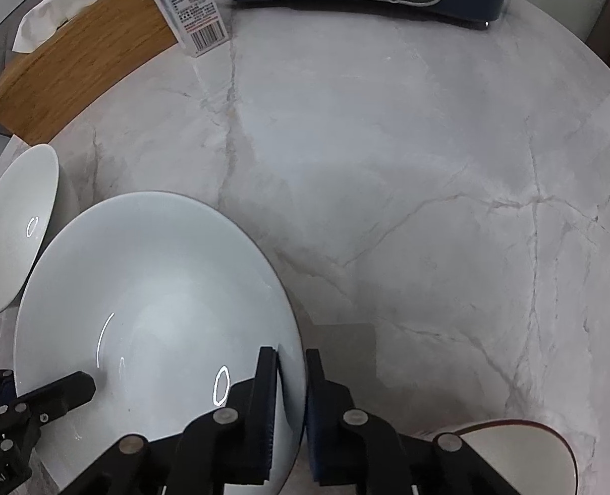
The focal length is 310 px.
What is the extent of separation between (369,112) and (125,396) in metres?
0.238

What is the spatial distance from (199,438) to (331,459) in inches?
1.29

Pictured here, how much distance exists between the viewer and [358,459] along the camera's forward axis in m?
0.062

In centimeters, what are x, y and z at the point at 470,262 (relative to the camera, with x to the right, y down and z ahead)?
(9.3, 0.6, 15.7)

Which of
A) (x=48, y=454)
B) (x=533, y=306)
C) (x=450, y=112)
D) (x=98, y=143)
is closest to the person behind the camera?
(x=48, y=454)

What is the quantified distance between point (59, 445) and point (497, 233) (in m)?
0.279

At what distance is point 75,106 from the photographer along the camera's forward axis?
23.3cm

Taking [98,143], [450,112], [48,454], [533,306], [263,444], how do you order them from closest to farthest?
[263,444] < [48,454] < [533,306] < [450,112] < [98,143]

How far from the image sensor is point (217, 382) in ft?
0.468

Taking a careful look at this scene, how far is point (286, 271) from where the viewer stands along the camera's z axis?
16.4cm

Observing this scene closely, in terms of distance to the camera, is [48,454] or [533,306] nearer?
[48,454]

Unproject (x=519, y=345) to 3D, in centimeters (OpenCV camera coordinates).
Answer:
(12.3, 5.2, 13.9)

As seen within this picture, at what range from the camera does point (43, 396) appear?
0.087 meters

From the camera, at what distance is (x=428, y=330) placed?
0.484 ft

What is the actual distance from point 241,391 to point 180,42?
287 mm

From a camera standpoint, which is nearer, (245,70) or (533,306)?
(533,306)

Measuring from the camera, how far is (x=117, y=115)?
226 millimetres

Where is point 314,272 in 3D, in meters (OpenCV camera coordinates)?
(0.005, 0.013, 0.163)

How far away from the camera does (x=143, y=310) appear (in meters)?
0.155

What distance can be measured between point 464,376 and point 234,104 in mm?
232

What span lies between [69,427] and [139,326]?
7.6cm

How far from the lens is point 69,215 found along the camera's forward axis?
144mm
